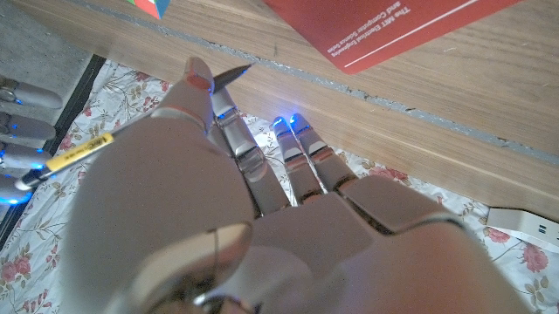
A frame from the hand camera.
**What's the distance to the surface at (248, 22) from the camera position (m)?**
0.236 m.

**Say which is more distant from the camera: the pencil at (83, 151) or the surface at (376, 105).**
The surface at (376, 105).

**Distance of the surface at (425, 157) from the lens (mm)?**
371 mm.

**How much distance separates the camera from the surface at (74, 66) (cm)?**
66.1 cm.

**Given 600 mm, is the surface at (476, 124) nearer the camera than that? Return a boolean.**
True

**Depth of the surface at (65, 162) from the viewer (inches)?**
4.5 in.

